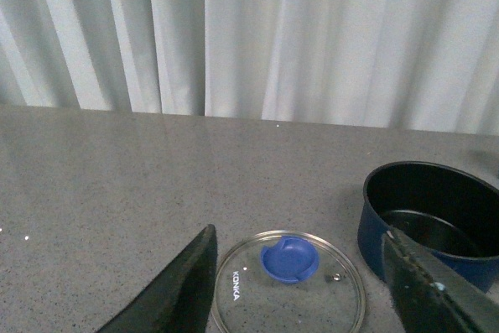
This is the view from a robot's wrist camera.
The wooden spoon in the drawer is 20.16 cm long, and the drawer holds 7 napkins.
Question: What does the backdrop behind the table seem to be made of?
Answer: It seems to be made of fabric, hanging in folds like a curtain.

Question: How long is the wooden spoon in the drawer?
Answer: The wooden spoon is 20.16 cm long.

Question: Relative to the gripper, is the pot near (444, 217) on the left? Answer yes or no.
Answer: no

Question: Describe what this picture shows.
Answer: A round lid with a knob and a dark, open pot sit on a grey-brown table in front of a pale curtain, with dark gripper fingers at the bottom of the view.

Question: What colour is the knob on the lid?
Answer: Blue

